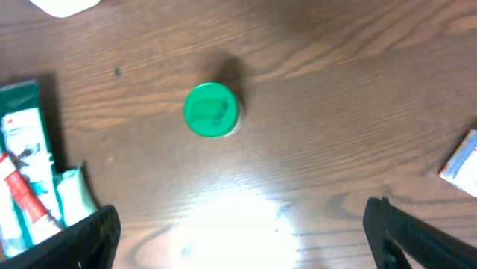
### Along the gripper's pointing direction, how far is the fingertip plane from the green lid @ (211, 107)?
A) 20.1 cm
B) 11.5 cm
A

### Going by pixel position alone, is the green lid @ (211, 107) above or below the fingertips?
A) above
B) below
A

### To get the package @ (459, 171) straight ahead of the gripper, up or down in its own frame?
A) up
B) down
B

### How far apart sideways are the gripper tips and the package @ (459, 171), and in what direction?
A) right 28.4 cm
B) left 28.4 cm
A

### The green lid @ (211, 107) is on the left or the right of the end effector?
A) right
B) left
B

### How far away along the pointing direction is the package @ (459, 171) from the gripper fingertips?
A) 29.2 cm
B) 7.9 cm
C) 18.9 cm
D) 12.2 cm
C

